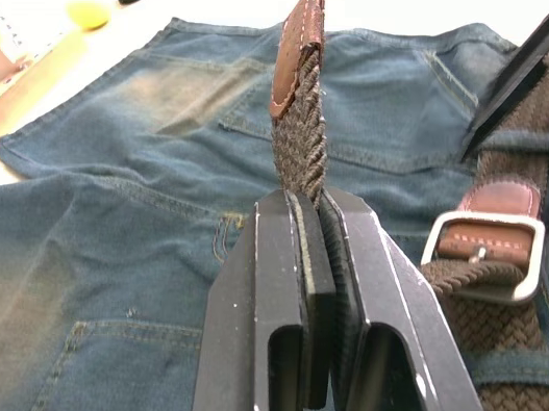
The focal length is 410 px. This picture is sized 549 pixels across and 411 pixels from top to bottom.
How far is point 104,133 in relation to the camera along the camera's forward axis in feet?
1.247

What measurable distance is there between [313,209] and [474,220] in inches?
5.34

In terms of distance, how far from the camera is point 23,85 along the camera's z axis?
47.4 cm

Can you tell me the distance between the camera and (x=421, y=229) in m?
0.226

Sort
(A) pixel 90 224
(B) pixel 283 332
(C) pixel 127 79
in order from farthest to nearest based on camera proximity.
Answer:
(C) pixel 127 79 > (A) pixel 90 224 > (B) pixel 283 332

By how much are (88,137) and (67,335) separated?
0.682ft

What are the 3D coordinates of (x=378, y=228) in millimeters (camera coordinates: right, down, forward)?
(18, 4, 72)

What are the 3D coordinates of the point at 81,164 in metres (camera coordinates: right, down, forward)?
(-0.163, -0.035, 0.344)

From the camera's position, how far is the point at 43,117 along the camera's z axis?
44.1 cm

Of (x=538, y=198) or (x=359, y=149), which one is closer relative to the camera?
(x=538, y=198)

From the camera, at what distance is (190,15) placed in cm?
56.1

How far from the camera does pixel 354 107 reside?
0.326 meters

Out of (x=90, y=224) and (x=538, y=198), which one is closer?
(x=538, y=198)

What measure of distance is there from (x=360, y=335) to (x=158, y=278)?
21.1 cm

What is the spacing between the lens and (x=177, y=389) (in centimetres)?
20.4

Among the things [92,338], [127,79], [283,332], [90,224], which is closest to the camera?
[283,332]

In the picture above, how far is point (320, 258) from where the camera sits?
67 millimetres

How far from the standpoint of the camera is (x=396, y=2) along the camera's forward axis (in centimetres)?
43.2

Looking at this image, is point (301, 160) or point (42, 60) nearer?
point (301, 160)

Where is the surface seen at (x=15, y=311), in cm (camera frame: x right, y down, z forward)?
(-16.6, 6.8, 26.2)

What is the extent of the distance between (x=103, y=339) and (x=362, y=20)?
38.0cm

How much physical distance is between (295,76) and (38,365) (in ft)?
0.736

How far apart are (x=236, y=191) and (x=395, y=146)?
11.4 centimetres
